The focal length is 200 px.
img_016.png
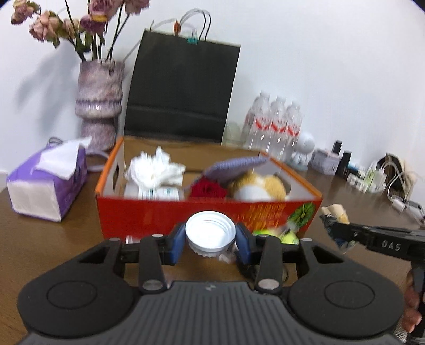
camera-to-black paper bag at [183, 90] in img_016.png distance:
45.2 cm
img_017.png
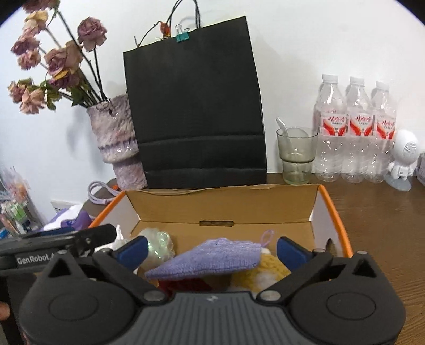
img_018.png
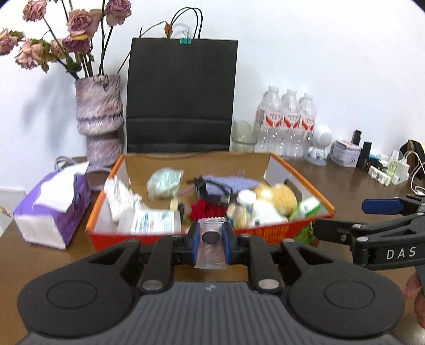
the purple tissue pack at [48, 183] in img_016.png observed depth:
19.1 cm
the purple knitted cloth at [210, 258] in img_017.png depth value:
15.6 cm
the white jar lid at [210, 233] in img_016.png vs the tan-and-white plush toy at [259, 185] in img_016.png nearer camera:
the white jar lid
